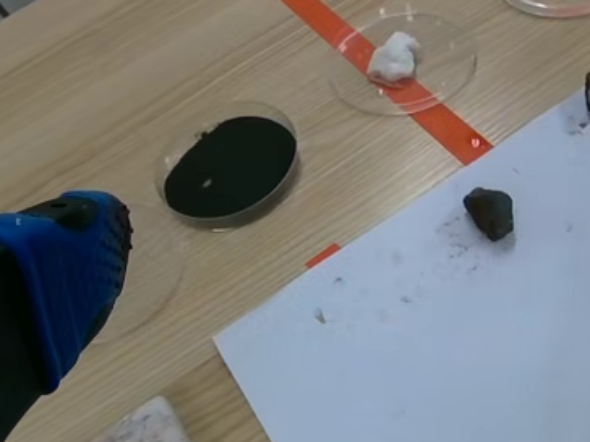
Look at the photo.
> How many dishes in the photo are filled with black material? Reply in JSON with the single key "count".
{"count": 1}
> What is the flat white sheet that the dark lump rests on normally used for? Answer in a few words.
Writing or printing on
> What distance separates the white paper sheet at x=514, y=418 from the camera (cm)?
Seen from the camera, the white paper sheet at x=514, y=418 lies at a depth of 25.1 centimeters.
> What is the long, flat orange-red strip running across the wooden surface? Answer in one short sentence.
It looks like a strip of coloured tape stuck to the table.
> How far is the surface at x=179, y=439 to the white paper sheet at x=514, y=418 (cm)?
Measured point to point, the surface at x=179, y=439 and the white paper sheet at x=514, y=418 are 13.7 centimeters apart.
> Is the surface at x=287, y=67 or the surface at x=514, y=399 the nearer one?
Comparing the surface at x=287, y=67 with the surface at x=514, y=399, the nearer to the camera is the surface at x=514, y=399.
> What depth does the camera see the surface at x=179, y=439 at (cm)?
The surface at x=179, y=439 lies at roughly 26.5 centimeters from the camera.
